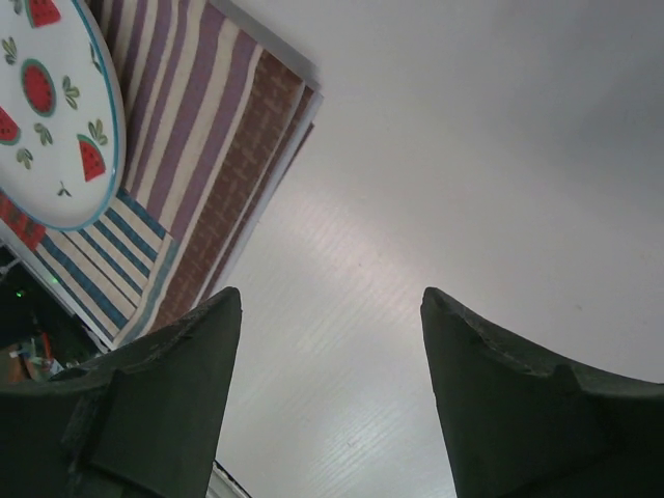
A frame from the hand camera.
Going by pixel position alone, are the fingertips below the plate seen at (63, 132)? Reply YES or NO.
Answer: YES
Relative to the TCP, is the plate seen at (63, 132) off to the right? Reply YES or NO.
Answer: NO
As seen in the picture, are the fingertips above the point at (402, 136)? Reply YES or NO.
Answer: NO
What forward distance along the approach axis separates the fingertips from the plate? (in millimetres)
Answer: 184mm
